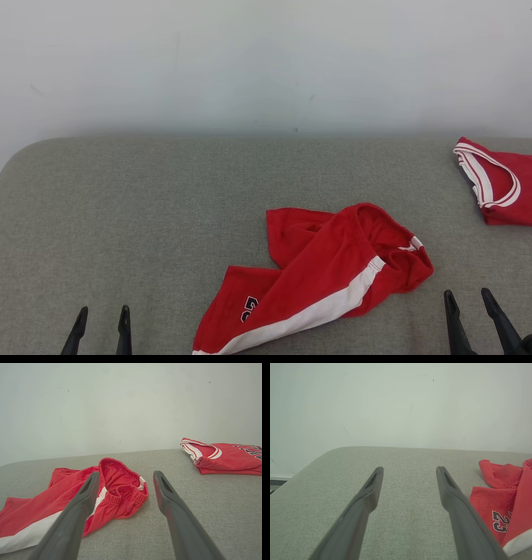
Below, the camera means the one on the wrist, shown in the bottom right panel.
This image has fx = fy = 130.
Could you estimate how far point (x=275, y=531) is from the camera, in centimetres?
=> 21.0
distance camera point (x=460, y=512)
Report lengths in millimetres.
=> 67
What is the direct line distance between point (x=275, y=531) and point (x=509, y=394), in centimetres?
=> 87.9
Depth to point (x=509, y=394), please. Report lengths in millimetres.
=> 557
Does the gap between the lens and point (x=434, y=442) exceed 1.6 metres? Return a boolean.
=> false
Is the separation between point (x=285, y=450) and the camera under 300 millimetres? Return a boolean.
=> false
